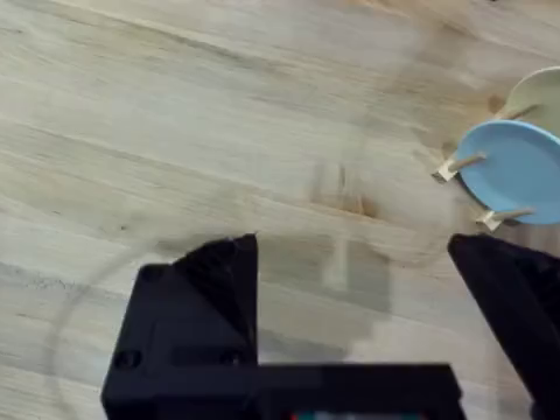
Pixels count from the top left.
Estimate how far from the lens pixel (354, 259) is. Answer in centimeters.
44.1 cm.

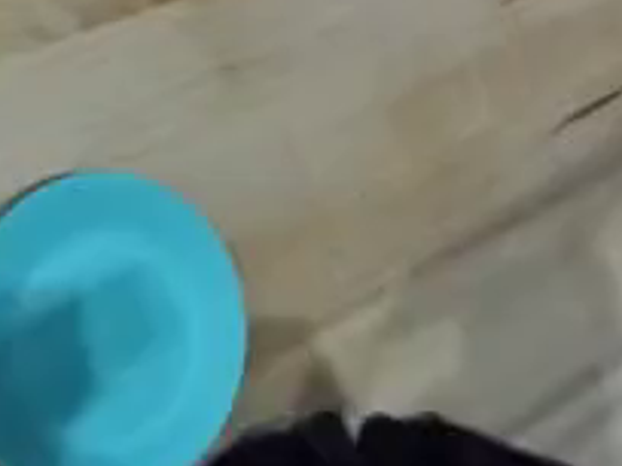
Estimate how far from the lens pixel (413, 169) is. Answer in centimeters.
47.5 cm.

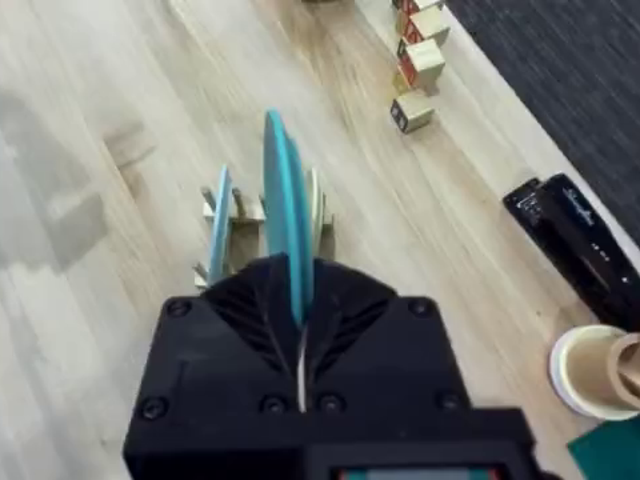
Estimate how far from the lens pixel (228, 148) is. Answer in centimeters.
50.3 cm.

